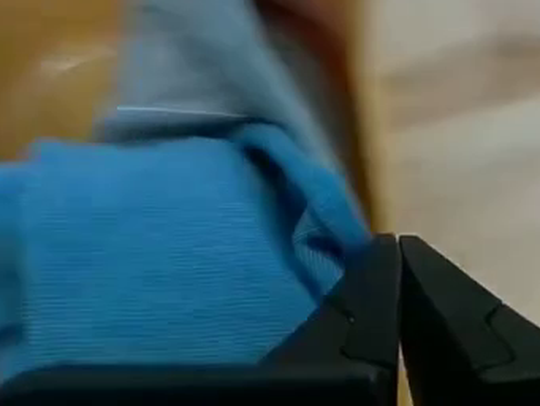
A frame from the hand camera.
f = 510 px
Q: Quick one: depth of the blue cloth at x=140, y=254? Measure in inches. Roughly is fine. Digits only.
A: 5
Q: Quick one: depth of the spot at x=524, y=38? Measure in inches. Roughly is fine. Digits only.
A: 7
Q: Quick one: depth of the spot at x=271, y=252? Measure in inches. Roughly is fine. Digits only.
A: 5
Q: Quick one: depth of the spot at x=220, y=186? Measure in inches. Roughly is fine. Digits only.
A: 5
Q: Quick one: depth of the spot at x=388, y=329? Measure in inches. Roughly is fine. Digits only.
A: 3
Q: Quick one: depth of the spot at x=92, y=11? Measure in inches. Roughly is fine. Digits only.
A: 7
